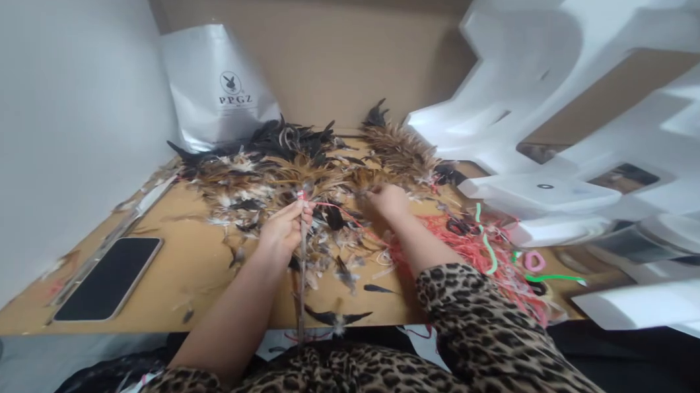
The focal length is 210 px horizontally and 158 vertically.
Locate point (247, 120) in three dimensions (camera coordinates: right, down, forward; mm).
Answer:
(-278, -272, 528)

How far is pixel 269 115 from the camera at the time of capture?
569 mm

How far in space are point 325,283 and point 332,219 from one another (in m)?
0.16

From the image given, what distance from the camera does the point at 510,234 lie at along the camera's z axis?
48.8 cm

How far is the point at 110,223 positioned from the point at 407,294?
58.1 cm

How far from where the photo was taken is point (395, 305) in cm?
34.9

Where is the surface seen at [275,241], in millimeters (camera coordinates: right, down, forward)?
(-108, 87, 288)

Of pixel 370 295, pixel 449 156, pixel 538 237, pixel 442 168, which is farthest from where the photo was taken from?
pixel 449 156

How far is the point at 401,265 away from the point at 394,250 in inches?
1.45

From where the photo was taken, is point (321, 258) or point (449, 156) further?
point (449, 156)

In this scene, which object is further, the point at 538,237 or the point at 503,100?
the point at 503,100

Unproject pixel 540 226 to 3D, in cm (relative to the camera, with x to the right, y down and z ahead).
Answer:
(36.0, 7.8, 46.3)

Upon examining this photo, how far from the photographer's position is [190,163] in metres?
0.50

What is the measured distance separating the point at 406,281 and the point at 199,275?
0.35 meters

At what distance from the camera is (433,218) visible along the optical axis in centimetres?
50.7

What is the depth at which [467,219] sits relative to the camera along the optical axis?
0.54 m

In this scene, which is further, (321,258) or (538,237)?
(538,237)

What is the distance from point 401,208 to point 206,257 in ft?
1.23

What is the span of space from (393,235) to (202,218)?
0.40 m

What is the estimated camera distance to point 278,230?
0.972 ft

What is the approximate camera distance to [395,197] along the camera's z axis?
418 mm

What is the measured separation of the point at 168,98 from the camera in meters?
0.44

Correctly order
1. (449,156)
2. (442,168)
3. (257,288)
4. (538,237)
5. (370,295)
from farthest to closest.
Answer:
(449,156) > (442,168) > (538,237) > (370,295) > (257,288)
